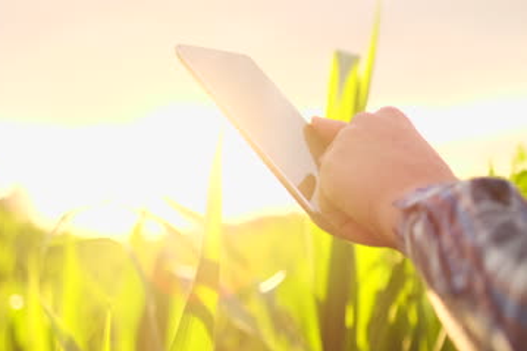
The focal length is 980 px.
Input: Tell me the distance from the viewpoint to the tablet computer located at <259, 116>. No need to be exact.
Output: 81 centimeters or so.
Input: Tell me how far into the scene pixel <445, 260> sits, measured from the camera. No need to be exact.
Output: Around 59 centimeters.
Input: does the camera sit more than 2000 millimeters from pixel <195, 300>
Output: No
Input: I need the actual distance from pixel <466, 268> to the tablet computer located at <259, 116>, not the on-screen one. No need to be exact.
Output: Approximately 27 centimeters.
